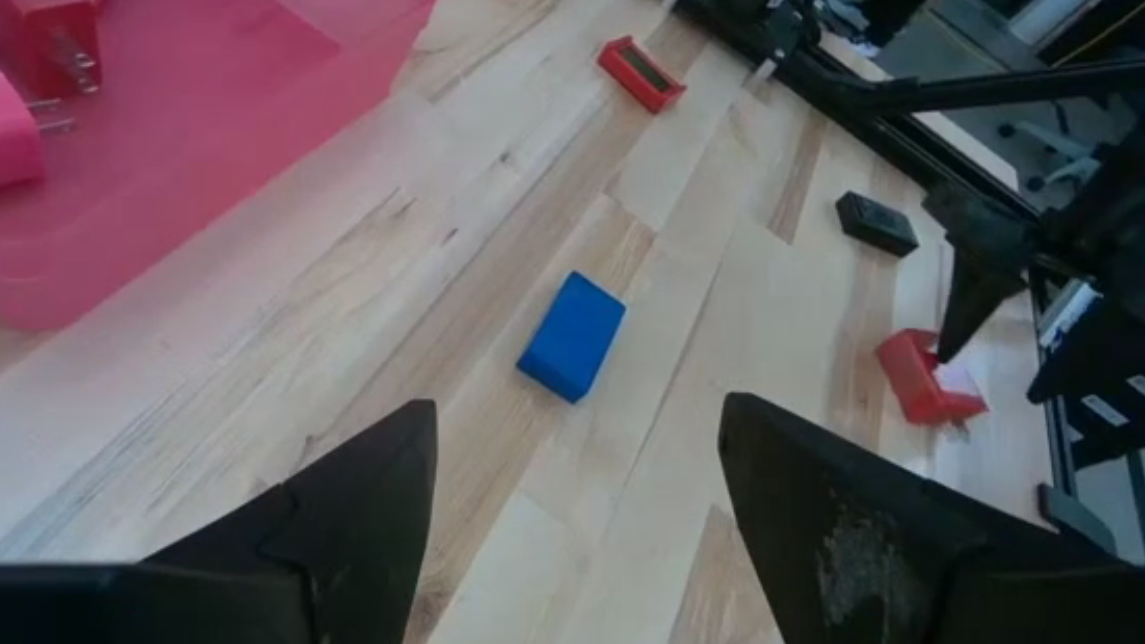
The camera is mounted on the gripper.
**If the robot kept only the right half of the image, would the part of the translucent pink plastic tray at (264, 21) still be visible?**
no

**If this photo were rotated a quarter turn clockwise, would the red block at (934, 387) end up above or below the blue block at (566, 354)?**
below

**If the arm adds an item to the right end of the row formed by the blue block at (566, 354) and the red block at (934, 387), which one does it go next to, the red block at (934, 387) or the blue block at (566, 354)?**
the red block

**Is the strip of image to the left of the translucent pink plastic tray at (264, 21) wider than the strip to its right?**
no

